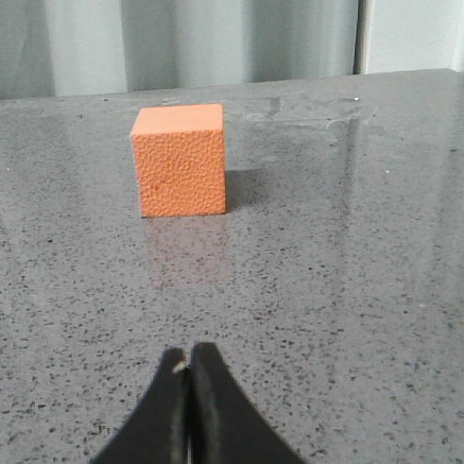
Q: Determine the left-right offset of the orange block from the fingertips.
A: left 10mm
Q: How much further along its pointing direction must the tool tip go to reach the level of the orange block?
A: 237mm
